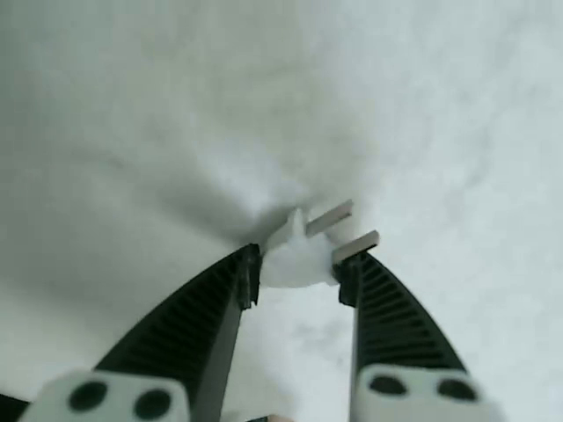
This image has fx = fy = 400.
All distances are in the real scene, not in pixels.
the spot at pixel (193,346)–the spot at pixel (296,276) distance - 43 mm
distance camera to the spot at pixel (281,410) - 182 mm
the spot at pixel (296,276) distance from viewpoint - 125 mm
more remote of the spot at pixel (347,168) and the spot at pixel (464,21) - The spot at pixel (347,168)
